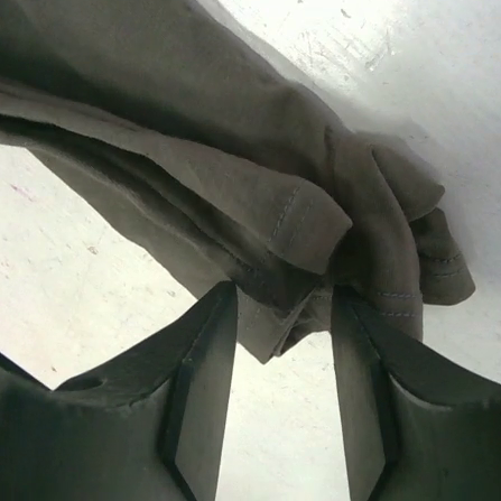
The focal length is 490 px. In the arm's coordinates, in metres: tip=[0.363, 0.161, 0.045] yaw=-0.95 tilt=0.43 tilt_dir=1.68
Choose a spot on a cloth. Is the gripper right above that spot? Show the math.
Cloth: at (66, 61)
Going straight down, the gripper lands at: (290, 277)
Offset right in the image ≈ -0.081 m
Offset up in the image ≈ 0.055 m
Image right, in the arm's axes = (cos(yaw), sin(yaw)) = (cos(-0.95), sin(-0.95)) = (0.582, -0.813)
Image up, in the arm's axes = (-sin(yaw), cos(yaw)) = (0.813, 0.582)
Move = offset right · image right + offset up · image up = -0.081 · (0.582, -0.813) + 0.055 · (0.813, 0.582) = (-0.002, 0.098) m
Goal = tip + move = (0.363, 0.161) + (-0.002, 0.098) = (0.361, 0.259) m
Distance to move = √((-0.002)² + 0.098²) = 0.098 m
Lined up (within 0.02 m)? 0.098 ≥ 0.02, so no
